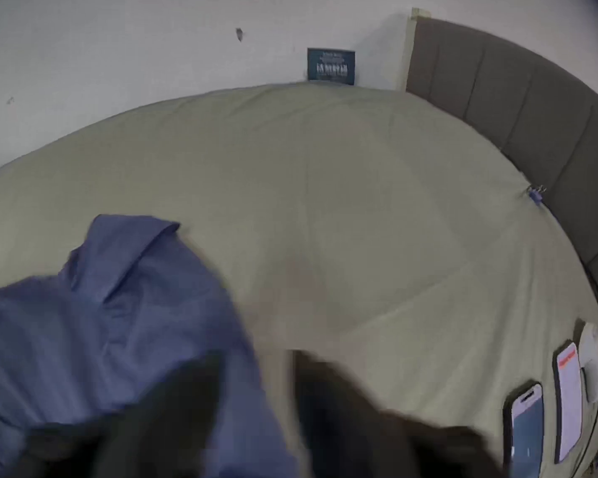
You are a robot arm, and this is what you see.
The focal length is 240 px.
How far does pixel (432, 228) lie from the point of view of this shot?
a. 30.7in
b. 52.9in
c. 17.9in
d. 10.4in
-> d
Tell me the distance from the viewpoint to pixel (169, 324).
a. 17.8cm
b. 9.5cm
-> a
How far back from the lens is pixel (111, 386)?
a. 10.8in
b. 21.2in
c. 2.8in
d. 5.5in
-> d
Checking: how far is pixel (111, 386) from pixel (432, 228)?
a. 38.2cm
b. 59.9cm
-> a
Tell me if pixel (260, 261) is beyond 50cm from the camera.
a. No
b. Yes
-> a
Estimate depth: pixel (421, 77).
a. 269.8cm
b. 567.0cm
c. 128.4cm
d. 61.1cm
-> d
